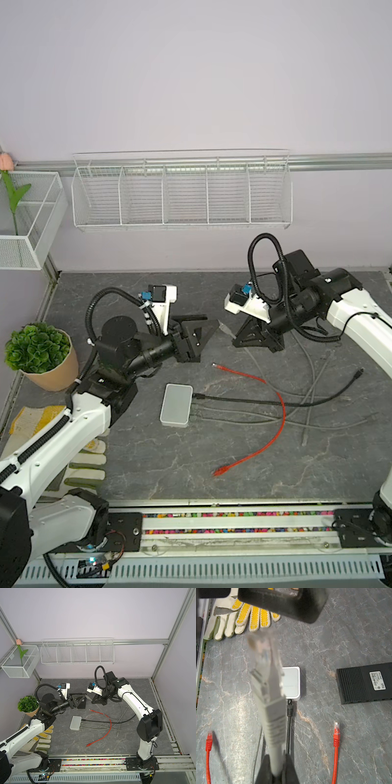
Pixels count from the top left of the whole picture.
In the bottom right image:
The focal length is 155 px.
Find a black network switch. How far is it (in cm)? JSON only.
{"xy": [381, 681], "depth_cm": 30.1}
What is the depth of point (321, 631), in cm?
40.0
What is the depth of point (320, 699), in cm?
33.7
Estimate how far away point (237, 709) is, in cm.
36.9
